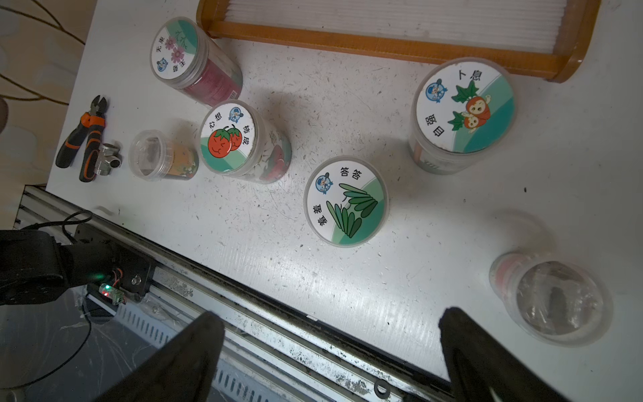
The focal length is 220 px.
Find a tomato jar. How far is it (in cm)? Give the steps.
Pixel: (246, 149)
Opposite edges: (225, 175), (262, 118)
Apparent size = sqrt((262 - 225)^2 + (175 - 118)^2) = 68 px
Actual size ≈ 7.4 cm
Depth = focal length * actual size / apparent size = 220 * 7.4 / 68 = 23.9 cm
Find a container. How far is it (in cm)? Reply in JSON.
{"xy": [463, 112], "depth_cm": 19.4}
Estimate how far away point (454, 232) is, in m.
0.264
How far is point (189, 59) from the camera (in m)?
0.284
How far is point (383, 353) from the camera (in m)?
0.287
